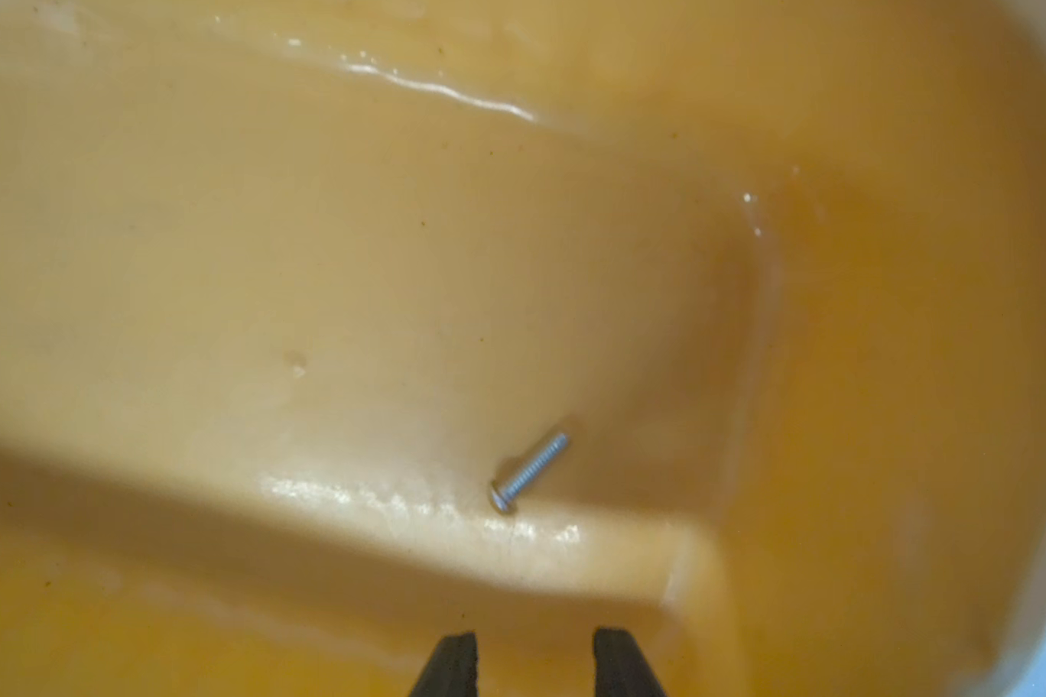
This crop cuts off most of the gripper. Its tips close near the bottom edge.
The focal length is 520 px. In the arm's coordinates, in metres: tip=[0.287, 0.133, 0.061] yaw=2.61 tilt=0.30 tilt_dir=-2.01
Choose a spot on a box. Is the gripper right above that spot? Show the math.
Box: pixel (417, 364)
Going straight down, the gripper lands at: (537, 549)
Offset right in the picture ~ -0.030 m
Offset up in the picture ~ 0.046 m
Picture right, in the arm's axes = (cos(yaw), sin(yaw)) = (cos(2.61), sin(2.61)) = (-0.862, 0.507)
Picture up, in the arm's axes = (-sin(yaw), cos(yaw)) = (-0.507, -0.862)
Move = offset right * picture right + offset up * picture up = -0.030 * (-0.862, 0.507) + 0.046 * (-0.507, -0.862) = (0.003, -0.055) m
New position = tip + move = (0.287, 0.133) + (0.003, -0.055) = (0.290, 0.078) m
Distance to move = sqrt(0.003**2 + (-0.055)**2) = 0.055 m
Lined up (within 0.02 m)? 0.055 >= 0.02, so no
